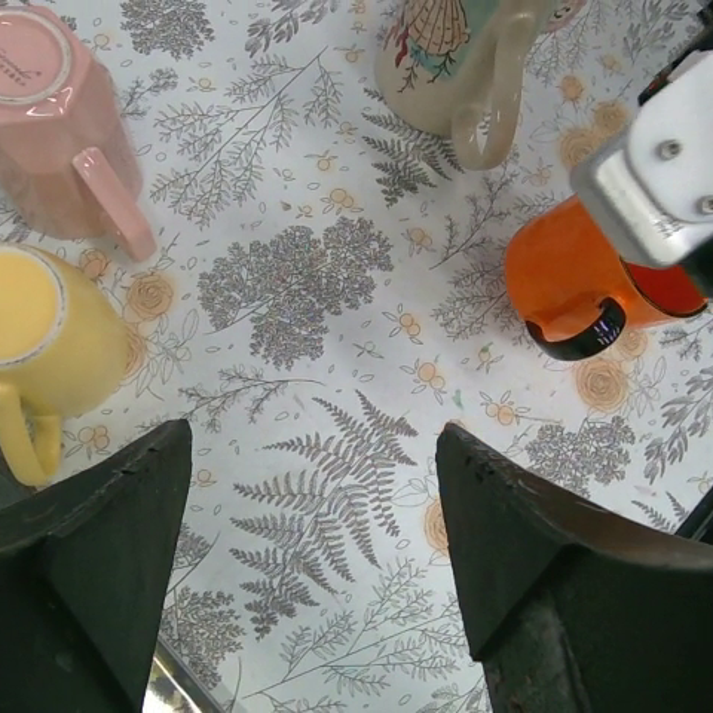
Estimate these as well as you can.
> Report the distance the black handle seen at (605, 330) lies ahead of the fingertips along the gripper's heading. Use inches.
4.6
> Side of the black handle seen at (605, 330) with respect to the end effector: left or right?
right
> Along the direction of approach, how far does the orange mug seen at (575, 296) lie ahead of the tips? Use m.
0.151
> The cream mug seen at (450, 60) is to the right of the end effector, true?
yes
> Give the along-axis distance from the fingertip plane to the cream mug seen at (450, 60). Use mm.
281
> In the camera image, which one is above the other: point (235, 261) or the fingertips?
point (235, 261)
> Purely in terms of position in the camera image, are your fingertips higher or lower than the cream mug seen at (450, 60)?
lower
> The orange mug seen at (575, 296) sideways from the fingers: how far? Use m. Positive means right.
0.142
